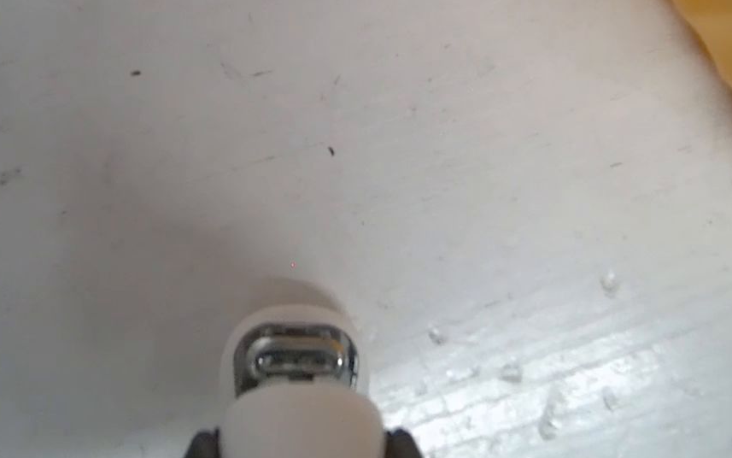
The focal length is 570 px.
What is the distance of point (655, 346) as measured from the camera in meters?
0.14

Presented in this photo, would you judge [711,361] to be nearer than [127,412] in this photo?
No

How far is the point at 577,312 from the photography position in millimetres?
130

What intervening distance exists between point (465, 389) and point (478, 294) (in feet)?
0.06

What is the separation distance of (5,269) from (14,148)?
22 mm

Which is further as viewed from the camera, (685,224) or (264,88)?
(685,224)

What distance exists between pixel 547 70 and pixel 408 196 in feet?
0.12

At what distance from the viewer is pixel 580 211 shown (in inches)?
4.93

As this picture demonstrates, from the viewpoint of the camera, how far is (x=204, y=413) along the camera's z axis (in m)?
0.12

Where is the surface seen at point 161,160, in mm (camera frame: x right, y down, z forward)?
(-40, -13, 107)

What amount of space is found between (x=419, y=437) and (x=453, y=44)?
0.08 m

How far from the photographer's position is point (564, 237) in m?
0.13

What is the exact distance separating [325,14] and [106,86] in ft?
0.14

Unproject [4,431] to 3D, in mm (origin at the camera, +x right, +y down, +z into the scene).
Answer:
(-71, 37, 113)

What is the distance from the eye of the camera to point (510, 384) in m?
0.13

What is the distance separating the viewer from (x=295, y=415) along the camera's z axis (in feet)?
0.28

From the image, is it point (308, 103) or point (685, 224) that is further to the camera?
point (685, 224)

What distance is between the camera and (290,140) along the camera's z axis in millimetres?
111

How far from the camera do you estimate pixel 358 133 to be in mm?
113

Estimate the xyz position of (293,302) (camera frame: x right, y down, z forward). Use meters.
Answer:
(-0.015, 0.013, 0.119)
